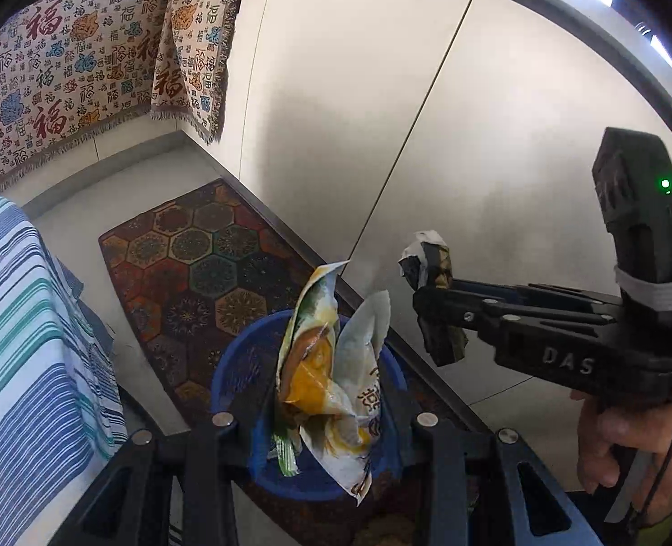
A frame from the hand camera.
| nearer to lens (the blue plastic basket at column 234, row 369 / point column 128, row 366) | the blue plastic basket at column 234, row 369 |
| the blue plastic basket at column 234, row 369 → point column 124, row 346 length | 14.4 inches |
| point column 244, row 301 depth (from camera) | 24.3 inches |
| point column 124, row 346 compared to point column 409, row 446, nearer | point column 409, row 446 |
